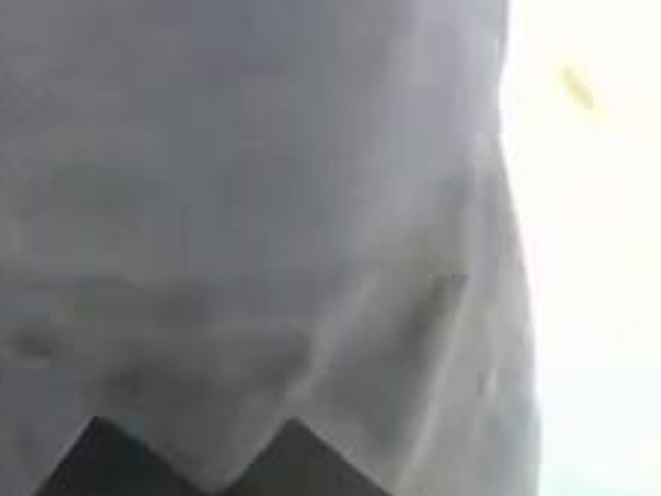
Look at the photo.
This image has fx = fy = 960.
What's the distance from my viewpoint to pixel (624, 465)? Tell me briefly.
Its depth is about 0.264 m.
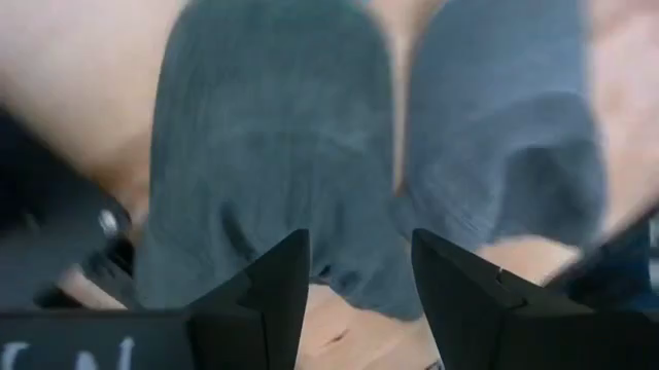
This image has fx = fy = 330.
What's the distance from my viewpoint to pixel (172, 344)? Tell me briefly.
Its depth is about 0.036 m.
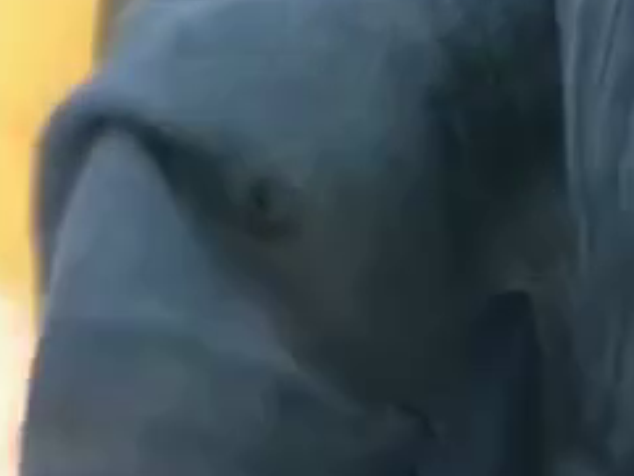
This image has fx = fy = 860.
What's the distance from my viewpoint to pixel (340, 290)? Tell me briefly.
Its depth is about 0.116 m.
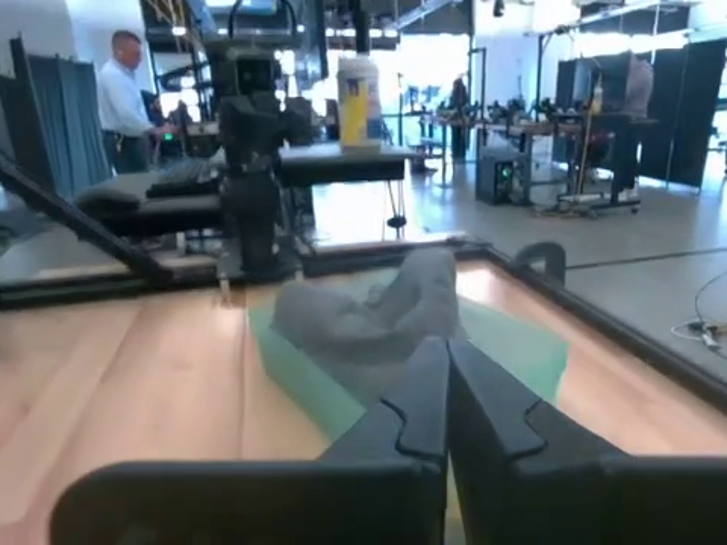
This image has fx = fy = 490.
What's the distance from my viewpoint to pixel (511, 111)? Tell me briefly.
Its depth is about 4.729 m.
